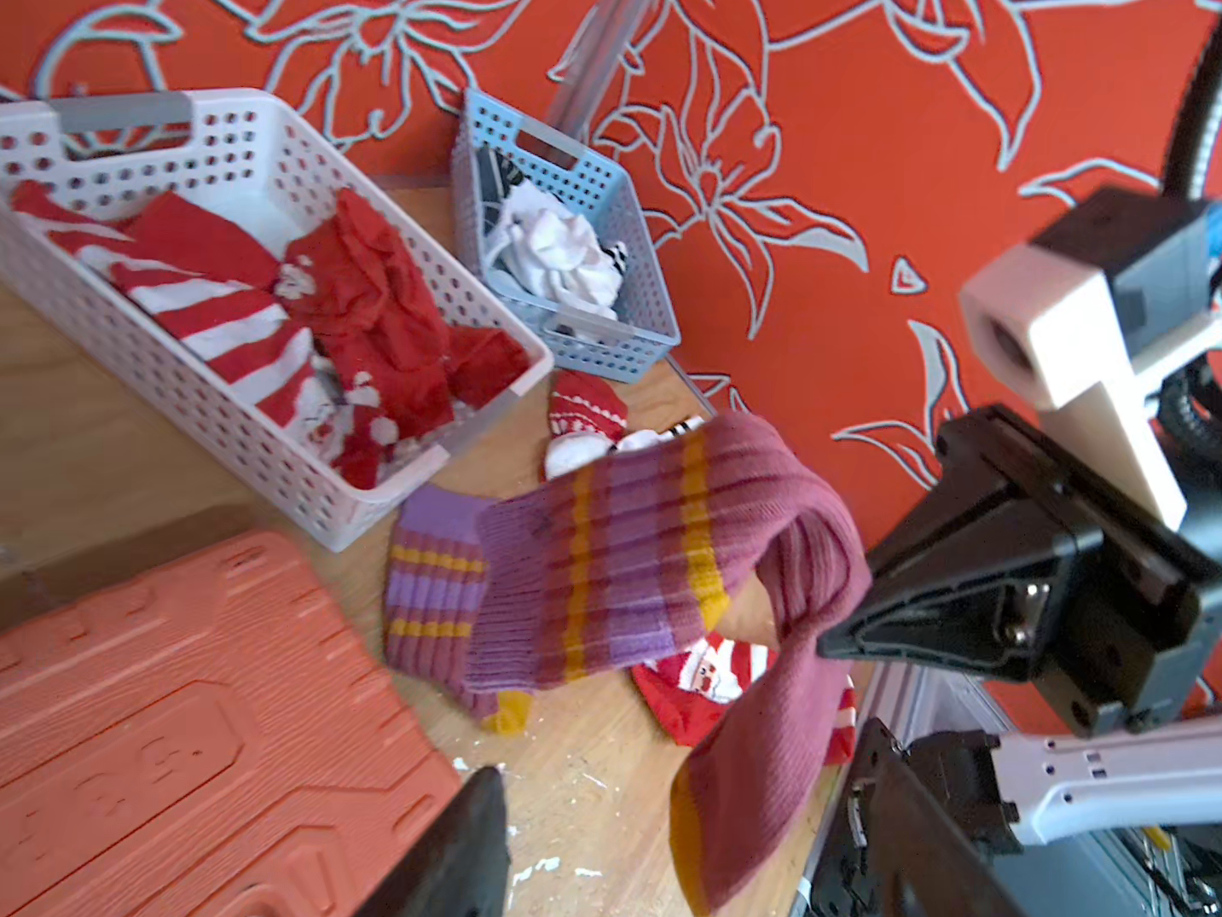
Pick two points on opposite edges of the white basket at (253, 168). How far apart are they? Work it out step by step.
Real size ≈ 22.7 cm
Edges: (118, 375), (324, 139)
Apparent size = sqrt((324 - 118)^2 + (375 - 139)^2) = 313 px
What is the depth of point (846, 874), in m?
0.484
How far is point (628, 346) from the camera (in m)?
0.597
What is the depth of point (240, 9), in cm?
42.1
